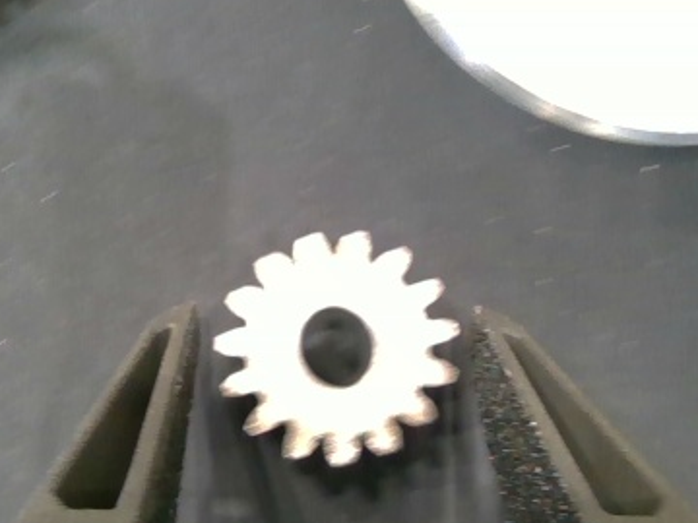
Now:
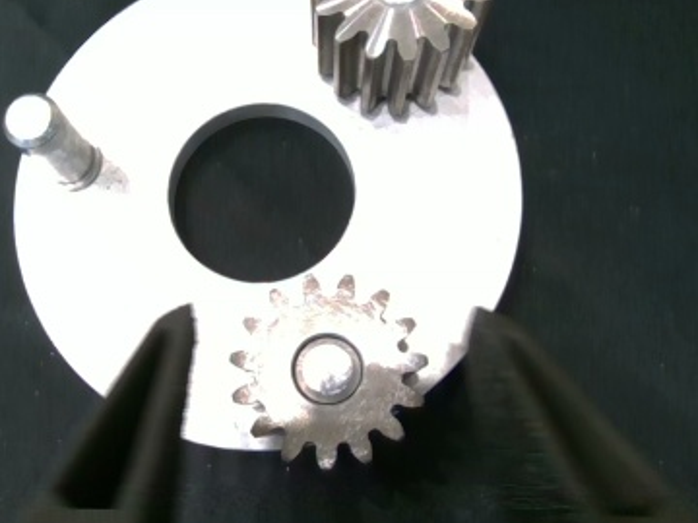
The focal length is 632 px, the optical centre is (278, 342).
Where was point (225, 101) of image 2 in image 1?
out of view
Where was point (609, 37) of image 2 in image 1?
out of view
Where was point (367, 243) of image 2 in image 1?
out of view
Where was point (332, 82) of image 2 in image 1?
out of view
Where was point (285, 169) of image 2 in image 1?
out of view
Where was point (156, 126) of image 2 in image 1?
out of view
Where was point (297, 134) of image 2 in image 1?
out of view
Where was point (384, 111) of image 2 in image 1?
out of view
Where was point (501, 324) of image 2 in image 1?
on the gripper
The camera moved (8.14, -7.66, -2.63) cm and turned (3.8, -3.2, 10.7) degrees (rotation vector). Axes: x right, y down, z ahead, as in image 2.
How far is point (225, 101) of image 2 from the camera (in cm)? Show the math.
Same point in image 1: out of view, so can't triangulate
Estimated depth ≈ 17.7 cm
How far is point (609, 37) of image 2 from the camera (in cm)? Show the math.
Same point in image 1: out of view, so can't triangulate
Estimated depth ≈ 18.0 cm
